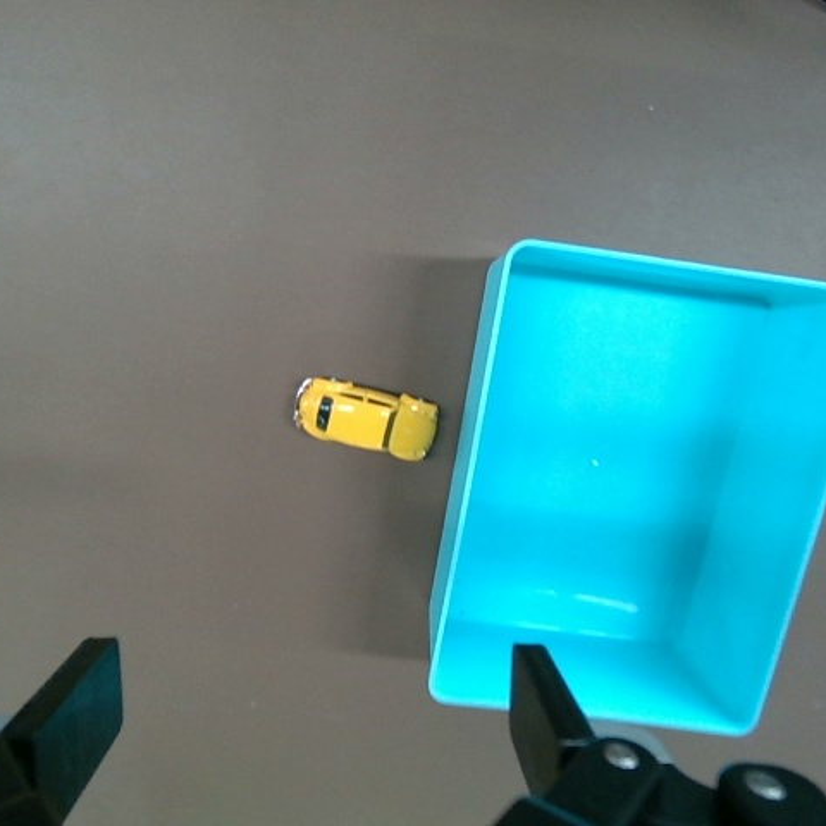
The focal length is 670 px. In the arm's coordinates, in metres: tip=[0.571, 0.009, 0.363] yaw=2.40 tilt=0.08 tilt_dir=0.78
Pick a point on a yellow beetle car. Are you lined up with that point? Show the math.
Yellow beetle car: pixel (351, 413)
Where the gripper would land: (348, 406)
Gap right in the picture: about 0.003 m
Gap up in the picture: about -0.005 m
Picture right, in the arm's axes = (cos(yaw), sin(yaw)) = (cos(2.40), sin(2.40)) = (-0.737, 0.675)
Picture up, in the arm's axes = (-sin(yaw), cos(yaw)) = (-0.675, -0.737)
Move = gap right * picture right + gap up * picture up = 0.003 * (-0.737, 0.675) + (-0.005) * (-0.675, -0.737) = (0.001, 0.006) m
Target = tip + move = (0.571, 0.009) + (0.001, 0.006) = (0.572, 0.015) m
Length of the move = sqrt(0.001^2 + 0.006^2) = 0.006 m
Lined up (within 0.02 m)? 0.006 < 0.02, so yes
